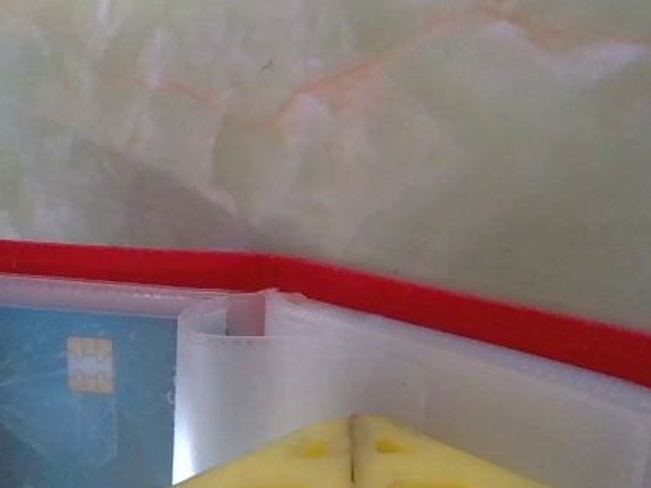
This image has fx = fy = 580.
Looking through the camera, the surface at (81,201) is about 14.0 cm away.
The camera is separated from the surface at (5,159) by 15.5 cm.
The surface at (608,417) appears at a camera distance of 7.7 cm.
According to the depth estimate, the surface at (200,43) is 11.3 cm from the camera.
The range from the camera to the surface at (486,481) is 7.0 cm.
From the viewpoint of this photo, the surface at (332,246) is 10.3 cm away.
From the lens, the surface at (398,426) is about 8.7 cm away.
